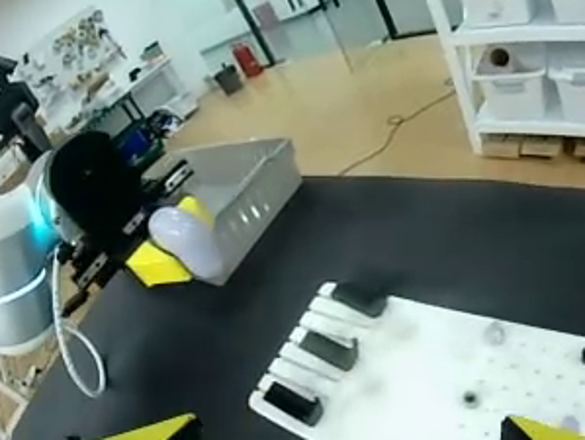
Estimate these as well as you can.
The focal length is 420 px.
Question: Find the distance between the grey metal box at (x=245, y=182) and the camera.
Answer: It's about 55.5 cm away.

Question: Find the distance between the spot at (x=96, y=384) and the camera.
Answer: It's about 52.7 cm away.

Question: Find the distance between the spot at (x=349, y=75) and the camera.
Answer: It's about 319.3 cm away.

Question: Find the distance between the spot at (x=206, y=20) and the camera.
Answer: It's about 436.1 cm away.

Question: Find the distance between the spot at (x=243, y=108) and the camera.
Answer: It's about 375.3 cm away.

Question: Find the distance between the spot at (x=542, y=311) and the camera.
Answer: It's about 29.9 cm away.

